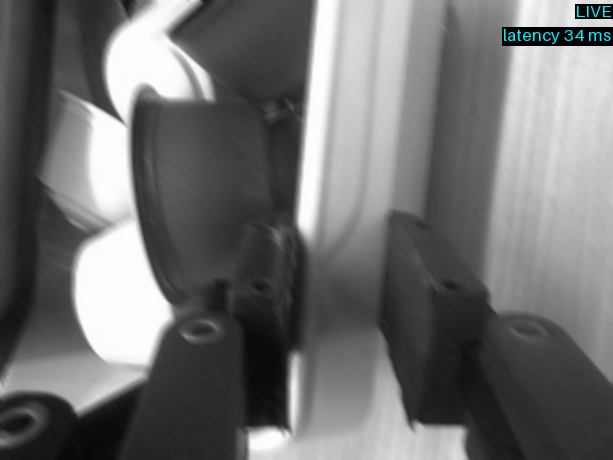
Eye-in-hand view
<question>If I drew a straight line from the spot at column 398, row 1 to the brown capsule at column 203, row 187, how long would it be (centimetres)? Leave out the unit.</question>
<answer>5.0</answer>
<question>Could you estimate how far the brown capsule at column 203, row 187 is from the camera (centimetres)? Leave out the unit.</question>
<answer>9.0</answer>
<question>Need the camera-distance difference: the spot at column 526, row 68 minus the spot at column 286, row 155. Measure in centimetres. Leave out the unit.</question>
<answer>2.7</answer>
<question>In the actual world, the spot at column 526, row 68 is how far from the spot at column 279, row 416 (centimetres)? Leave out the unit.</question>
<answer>10.5</answer>
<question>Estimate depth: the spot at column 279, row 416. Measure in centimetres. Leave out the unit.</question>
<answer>7.9</answer>
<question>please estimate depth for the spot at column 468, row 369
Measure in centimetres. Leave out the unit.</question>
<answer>7.2</answer>
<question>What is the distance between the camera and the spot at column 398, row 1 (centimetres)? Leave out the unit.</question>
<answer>9.1</answer>
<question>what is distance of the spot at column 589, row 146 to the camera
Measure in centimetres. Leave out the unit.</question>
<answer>11.0</answer>
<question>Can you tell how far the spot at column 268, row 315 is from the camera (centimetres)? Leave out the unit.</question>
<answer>7.4</answer>
